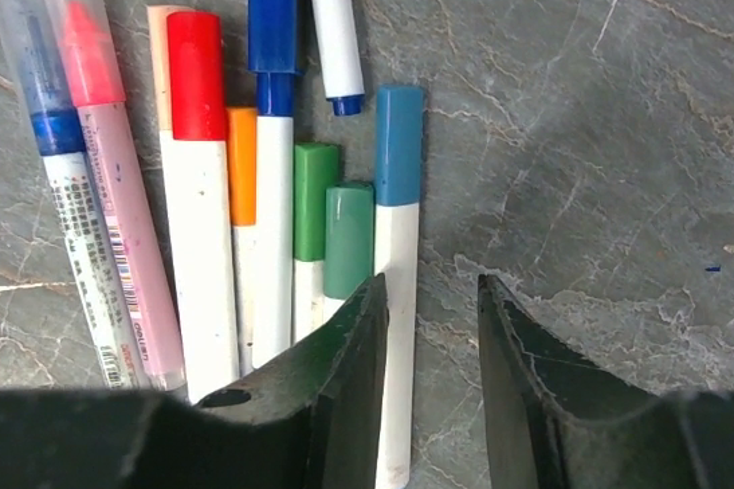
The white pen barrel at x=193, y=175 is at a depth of 0.144 m.
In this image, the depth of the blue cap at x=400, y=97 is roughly 0.147 m.
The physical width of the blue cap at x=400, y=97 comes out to 0.012 m.
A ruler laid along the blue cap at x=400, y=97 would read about 0.030 m.
